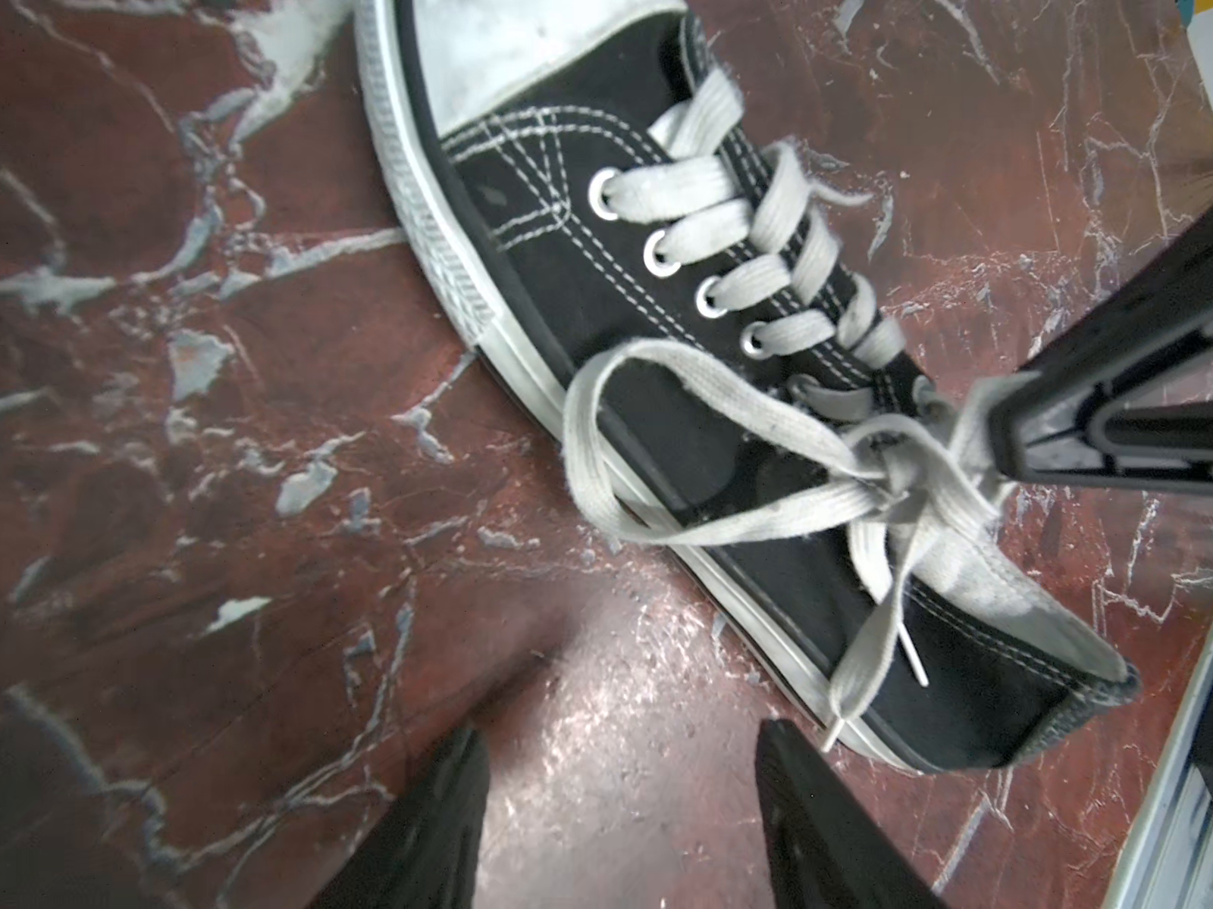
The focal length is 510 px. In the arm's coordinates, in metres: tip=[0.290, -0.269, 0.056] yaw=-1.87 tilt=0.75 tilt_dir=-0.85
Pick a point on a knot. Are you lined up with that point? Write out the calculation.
Knot: at (895, 473)
Where the gripper would land, going straight down: (553, 685)
Gap right in the picture ~ 0.061 m
Gap up in the picture ~ 0.048 m
Picture right, in the arm's axes = (cos(yaw), sin(yaw)) = (cos(-1.87), sin(-1.87)) = (-0.295, -0.956)
Picture up, in the arm's axes = (-sin(yaw), cos(yaw)) = (0.956, -0.295)
Move = gap right * picture right + gap up * picture up = 0.061 * (-0.295, -0.956) + 0.048 * (0.956, -0.295) = (0.028, -0.072) m
Goal = tip + move = (0.290, -0.269) + (0.028, -0.072) = (0.318, -0.341) m
Distance to move = sqrt(0.028**2 + (-0.072)**2) = 0.077 m
Lined up (within 0.02 m)? 0.077 >= 0.02, so no
